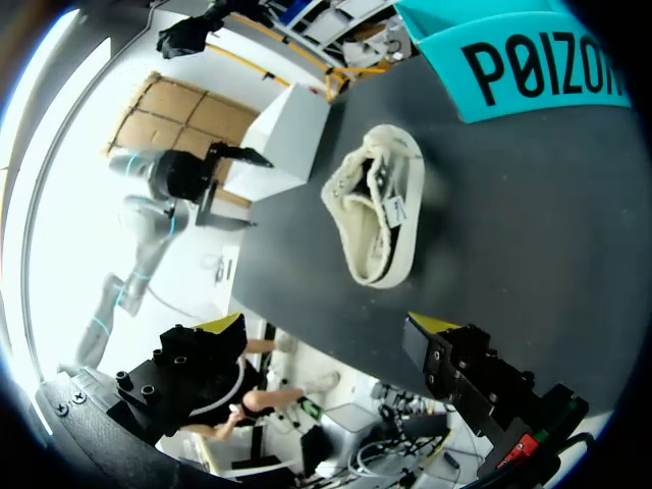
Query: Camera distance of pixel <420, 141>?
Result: 30.5 centimetres.
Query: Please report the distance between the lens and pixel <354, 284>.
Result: 33.7 centimetres.
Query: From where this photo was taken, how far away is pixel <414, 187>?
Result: 26.3 centimetres.
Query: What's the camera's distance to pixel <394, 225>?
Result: 25.2 centimetres.
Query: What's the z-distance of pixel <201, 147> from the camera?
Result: 128.6 centimetres.
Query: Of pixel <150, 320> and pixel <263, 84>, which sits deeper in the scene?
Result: Pixel <263, 84>.
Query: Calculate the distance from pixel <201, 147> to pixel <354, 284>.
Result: 154.9 centimetres.
